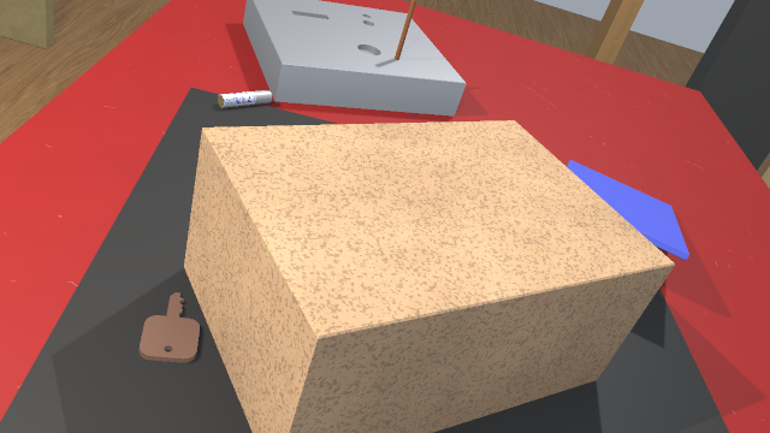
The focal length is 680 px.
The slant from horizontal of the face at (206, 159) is 90°.
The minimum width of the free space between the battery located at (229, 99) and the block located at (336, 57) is 0.8 centimetres.
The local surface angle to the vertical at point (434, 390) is 0°.
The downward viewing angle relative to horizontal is 34°.
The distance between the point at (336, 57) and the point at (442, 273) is 35.0 centimetres.
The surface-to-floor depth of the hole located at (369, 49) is 0.5 centimetres.
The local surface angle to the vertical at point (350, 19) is 90°.
